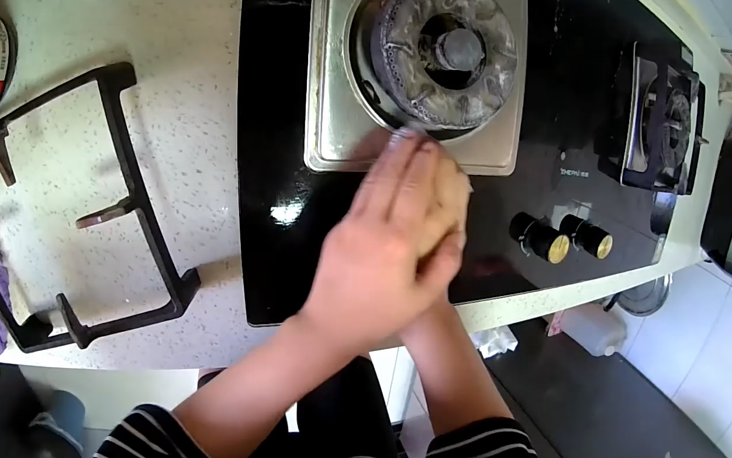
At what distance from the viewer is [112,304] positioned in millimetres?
280

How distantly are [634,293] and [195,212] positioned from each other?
1393 millimetres

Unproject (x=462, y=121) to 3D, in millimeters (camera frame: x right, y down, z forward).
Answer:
(77, -85, 269)

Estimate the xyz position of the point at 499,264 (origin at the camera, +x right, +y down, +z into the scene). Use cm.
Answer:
(62.0, 16.0, 157.9)

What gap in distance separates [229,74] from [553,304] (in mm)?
504

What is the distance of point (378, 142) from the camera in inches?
11.85

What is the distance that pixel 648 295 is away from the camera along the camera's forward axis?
97.4 centimetres

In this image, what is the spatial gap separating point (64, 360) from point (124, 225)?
197 millimetres

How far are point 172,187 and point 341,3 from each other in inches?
8.00

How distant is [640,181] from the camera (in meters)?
0.383

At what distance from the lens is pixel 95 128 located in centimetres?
22.8

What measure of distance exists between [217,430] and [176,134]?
0.239 meters

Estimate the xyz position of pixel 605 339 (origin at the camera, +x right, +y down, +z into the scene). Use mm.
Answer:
(940, 414, 1121)

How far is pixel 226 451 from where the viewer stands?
23.6 cm

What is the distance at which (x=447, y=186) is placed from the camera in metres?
0.263

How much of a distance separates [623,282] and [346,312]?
0.528 m

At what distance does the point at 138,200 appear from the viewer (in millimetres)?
215

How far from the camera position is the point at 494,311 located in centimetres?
43.6
